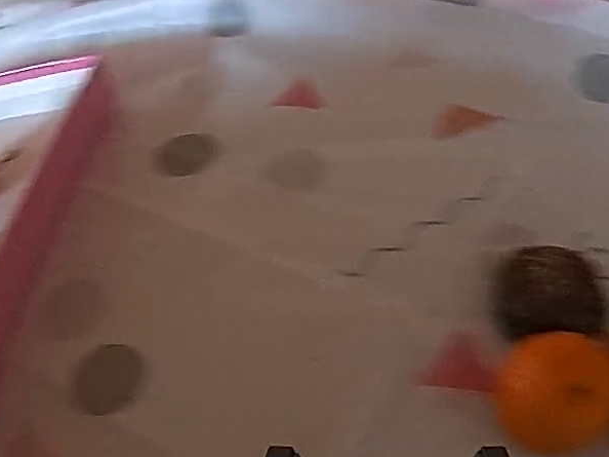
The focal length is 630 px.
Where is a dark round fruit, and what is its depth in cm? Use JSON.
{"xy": [549, 289], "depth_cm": 21.4}
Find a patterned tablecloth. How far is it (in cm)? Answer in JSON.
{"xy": [605, 194], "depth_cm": 26.8}
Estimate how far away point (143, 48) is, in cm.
34.8
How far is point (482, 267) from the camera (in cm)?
24.7
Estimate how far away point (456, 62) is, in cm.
32.1
